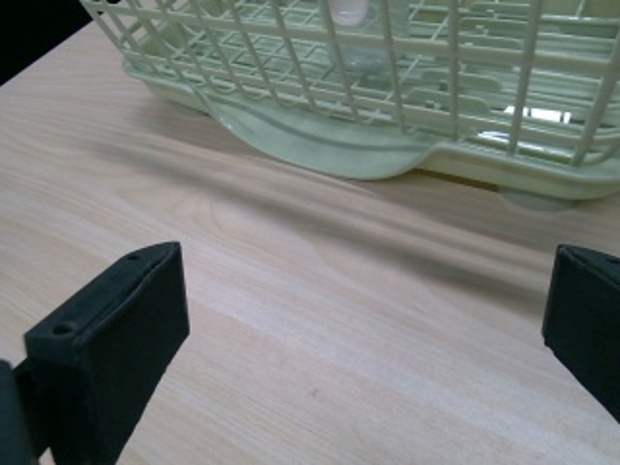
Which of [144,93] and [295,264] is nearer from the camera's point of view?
[295,264]

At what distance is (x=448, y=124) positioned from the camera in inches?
8.66

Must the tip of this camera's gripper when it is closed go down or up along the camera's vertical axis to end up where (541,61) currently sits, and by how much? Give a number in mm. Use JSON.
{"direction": "up", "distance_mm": 75}

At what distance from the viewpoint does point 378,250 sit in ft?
0.829

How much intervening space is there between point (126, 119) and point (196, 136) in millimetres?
88

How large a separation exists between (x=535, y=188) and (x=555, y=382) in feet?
0.330

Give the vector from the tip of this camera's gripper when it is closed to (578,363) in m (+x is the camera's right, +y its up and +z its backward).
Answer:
(0.043, -0.021, 0.026)

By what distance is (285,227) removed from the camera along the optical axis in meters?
0.278

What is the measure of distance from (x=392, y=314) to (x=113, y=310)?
178 mm

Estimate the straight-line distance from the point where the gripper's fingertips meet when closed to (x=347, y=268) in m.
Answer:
0.139

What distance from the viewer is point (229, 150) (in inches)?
13.26

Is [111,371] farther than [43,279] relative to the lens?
No

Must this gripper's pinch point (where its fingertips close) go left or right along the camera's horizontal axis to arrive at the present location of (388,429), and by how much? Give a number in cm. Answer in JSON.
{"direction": "right", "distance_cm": 2.4}

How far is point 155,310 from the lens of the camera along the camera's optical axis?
0.082 m

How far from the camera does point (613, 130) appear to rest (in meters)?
0.184

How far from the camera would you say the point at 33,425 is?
0.061 meters

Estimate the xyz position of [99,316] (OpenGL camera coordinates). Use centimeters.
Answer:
(-3.3, -1.3, -6.7)

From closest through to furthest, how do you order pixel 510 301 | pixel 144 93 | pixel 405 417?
1. pixel 405 417
2. pixel 510 301
3. pixel 144 93

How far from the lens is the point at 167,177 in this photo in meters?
0.333

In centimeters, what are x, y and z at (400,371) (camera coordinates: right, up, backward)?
(4.5, -6.9, -20.8)

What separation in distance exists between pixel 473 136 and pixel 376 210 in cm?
7.7

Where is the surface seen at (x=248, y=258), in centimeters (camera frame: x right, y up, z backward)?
(-3.8, -1.7, -27.0)

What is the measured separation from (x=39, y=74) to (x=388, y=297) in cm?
48.3

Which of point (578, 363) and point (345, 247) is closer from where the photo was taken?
point (578, 363)

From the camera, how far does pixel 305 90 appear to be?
0.841 ft

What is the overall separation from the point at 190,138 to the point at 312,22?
14.7 centimetres

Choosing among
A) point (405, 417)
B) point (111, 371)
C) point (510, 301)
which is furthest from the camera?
point (510, 301)
